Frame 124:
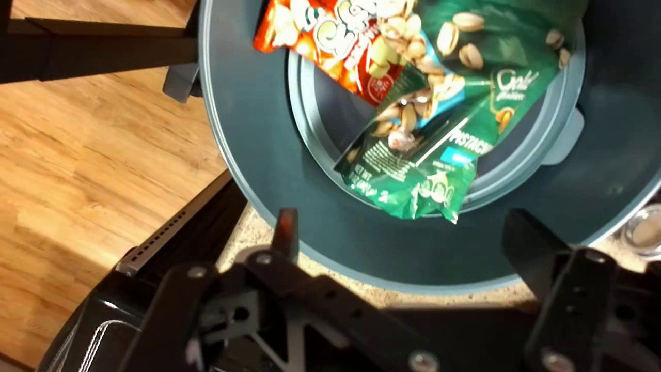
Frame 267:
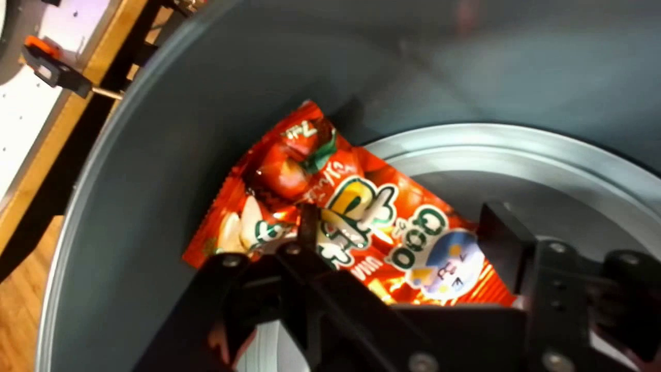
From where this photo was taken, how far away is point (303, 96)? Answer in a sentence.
It's roughly 0.154 meters from the lens.
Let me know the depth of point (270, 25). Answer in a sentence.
The depth is 0.123 meters.
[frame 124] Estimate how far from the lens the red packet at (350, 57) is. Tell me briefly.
0.288 meters from the camera.
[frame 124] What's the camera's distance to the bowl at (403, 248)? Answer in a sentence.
I'd say 0.289 meters.
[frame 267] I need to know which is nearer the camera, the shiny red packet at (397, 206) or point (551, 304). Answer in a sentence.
Point (551, 304) is nearer the lens.
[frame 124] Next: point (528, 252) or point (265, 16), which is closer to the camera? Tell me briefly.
Point (528, 252), it seems.
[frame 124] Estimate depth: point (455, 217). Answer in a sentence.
The camera is 0.293 meters from point (455, 217).
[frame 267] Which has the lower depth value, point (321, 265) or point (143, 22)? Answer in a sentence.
Point (321, 265) is the nearer one.
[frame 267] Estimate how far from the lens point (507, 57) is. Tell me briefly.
Looks like 0.132 meters.
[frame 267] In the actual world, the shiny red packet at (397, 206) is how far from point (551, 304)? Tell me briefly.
approx 0.079 meters
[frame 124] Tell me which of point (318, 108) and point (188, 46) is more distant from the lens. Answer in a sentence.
I think point (188, 46).
